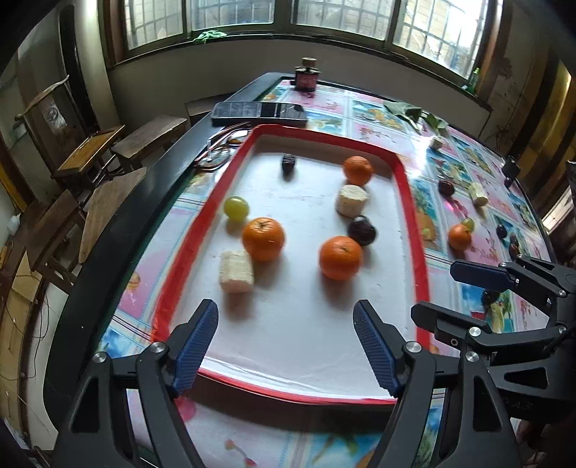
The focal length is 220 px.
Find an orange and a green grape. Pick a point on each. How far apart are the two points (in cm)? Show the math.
Orange: at (341, 254), depth ≈ 16.3 cm
Green grape: at (237, 208), depth ≈ 20.0 cm
Offset in the image plane ≈ 9.5 cm
Depth offset = 20.0 − 16.3 = 3.7 cm
Distance = √(offset in the image plane² + depth offset²) = √(9.5² + 3.7²) = 10.2 cm
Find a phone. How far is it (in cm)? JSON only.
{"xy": [225, 112], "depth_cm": 32.0}
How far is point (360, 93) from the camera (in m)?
0.49
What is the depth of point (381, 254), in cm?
20.3
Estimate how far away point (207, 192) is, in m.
0.24
